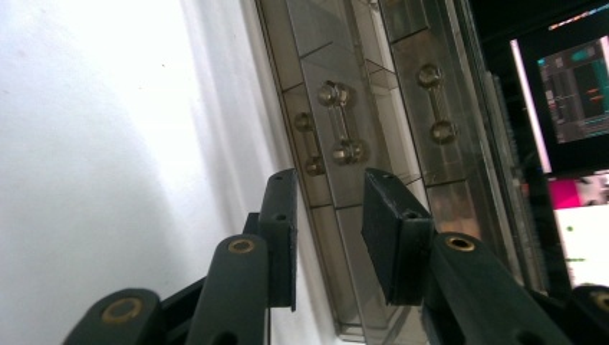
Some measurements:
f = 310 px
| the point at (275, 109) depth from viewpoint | 0.185 m |
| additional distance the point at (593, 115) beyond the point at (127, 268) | 0.973 m |
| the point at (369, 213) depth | 0.093 m |
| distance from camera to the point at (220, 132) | 0.148 m |
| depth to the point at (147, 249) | 0.110 m |
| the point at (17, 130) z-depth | 0.087 m |
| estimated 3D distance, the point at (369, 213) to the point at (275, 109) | 0.110 m |
